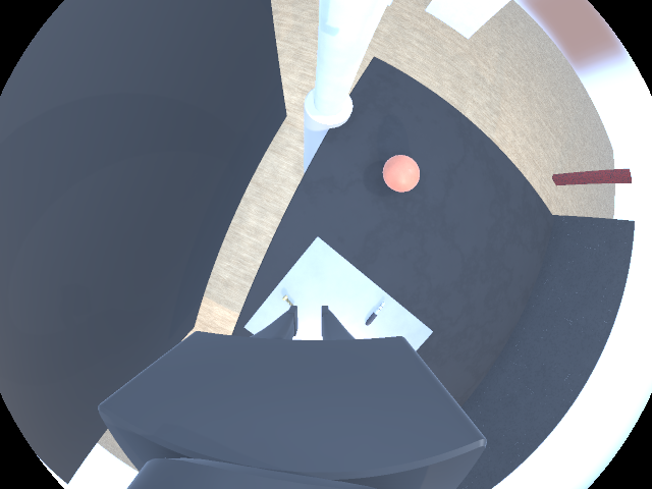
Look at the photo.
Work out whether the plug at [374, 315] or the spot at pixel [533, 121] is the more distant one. The spot at pixel [533, 121].
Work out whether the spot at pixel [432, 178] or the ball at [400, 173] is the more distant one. The spot at pixel [432, 178].
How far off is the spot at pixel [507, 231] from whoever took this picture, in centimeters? Approximately 44.4 centimeters.
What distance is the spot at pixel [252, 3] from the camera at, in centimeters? Approximately 23.4 centimeters.
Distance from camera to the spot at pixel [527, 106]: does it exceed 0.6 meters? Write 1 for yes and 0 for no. 1
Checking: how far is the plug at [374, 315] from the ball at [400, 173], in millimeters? Approximately 269 millimeters.
